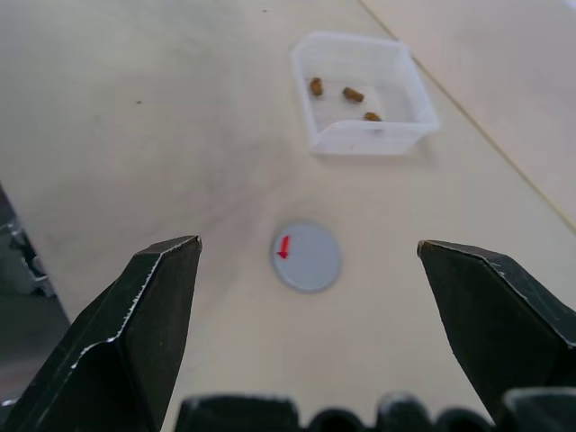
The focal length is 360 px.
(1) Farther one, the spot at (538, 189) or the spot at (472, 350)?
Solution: the spot at (538, 189)
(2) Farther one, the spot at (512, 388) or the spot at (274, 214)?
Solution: the spot at (274, 214)
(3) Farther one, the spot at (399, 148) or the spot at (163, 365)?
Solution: the spot at (399, 148)
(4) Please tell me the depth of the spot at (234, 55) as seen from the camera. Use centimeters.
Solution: around 34.7 centimeters
